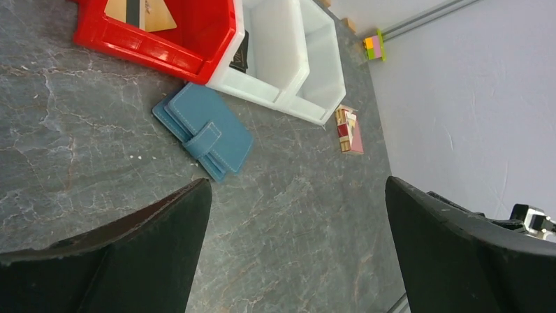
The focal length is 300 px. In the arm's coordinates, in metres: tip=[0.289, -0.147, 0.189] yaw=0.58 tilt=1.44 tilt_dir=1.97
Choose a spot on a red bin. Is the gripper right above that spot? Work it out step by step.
Red bin: at (184, 50)
Going straight down, the gripper lands at: (124, 229)
Error right in the image ≈ -0.008 m (measured in the arm's xy plane; from this camera angle, the point appears right of the landing spot)
Error up in the image ≈ 0.159 m
Image right, in the arm's axes = (cos(yaw), sin(yaw)) = (cos(0.58), sin(0.58)) = (0.836, 0.548)
Image up, in the arm's axes = (-sin(yaw), cos(yaw)) = (-0.548, 0.836)
Move = error right × image right + error up × image up = -0.008 × (0.836, 0.548) + 0.159 × (-0.548, 0.836) = (-0.094, 0.129) m
Goal = tip + move = (0.289, -0.147) + (-0.094, 0.129) = (0.195, -0.018) m
Length of the move = √((-0.094)² + 0.129²) = 0.160 m
Lined up (within 0.02 m)? 0.160 ≥ 0.02, so no
